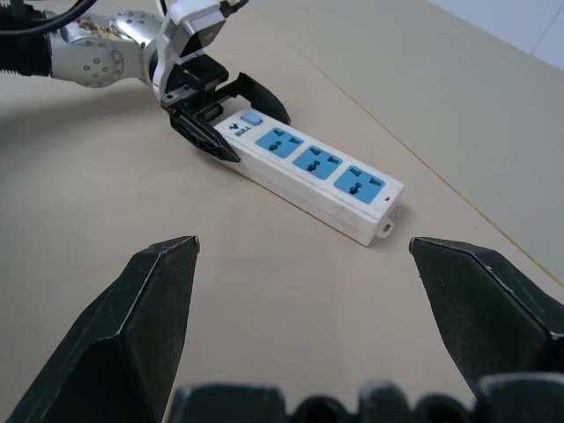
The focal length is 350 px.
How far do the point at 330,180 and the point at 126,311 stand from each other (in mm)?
252

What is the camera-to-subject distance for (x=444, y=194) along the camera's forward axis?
0.35m

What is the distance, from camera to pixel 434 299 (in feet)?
0.30

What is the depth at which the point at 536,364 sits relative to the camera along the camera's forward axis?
0.06m

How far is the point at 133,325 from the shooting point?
2.38 inches

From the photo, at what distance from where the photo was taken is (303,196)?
0.30 m

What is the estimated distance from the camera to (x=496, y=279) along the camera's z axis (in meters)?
0.07

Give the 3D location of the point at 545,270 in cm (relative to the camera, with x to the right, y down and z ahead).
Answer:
(22.7, 5.1, 29.3)

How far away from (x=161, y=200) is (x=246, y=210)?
74 millimetres

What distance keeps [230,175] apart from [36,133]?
205 mm

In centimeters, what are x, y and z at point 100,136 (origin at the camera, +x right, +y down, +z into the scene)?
(-18.2, -7.7, 35.8)

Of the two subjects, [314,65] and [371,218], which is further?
[314,65]

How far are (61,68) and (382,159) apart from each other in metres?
0.33

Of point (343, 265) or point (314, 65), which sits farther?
point (314, 65)

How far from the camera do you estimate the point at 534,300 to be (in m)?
0.06

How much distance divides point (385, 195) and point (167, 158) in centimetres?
20.8

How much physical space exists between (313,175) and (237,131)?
0.280 feet

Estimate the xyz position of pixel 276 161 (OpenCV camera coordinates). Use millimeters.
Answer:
(-1, -43, 305)

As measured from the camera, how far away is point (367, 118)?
43.1 centimetres

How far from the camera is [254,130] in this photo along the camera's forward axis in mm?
330
